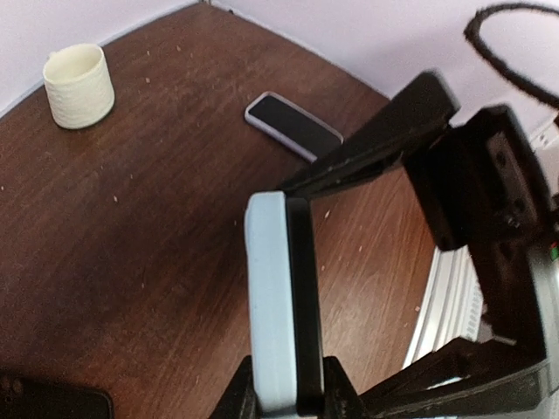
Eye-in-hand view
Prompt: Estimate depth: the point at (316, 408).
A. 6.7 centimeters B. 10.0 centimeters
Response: A

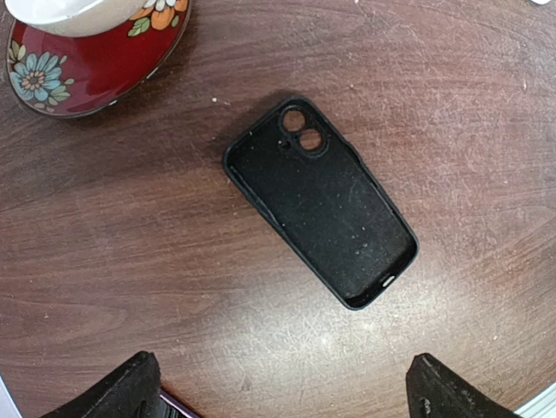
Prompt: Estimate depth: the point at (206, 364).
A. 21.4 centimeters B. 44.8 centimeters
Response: A

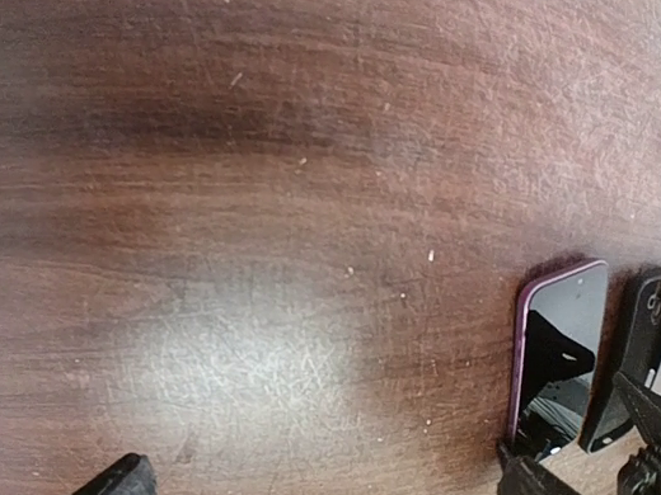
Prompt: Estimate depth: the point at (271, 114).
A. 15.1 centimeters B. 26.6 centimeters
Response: A

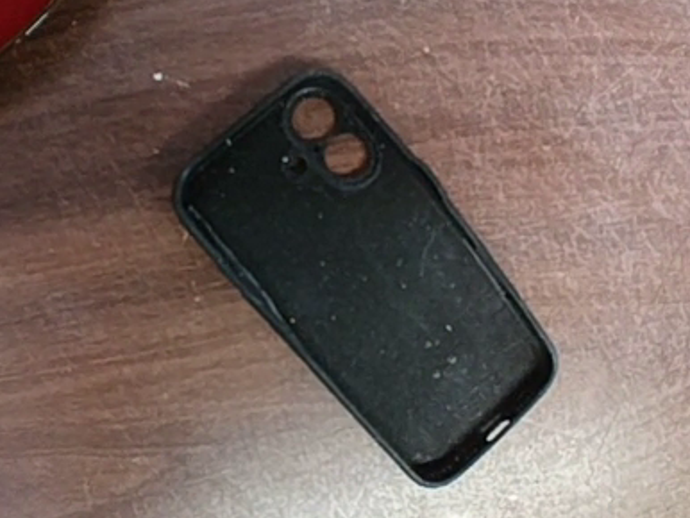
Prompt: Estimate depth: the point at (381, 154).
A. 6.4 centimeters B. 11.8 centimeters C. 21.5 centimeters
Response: C

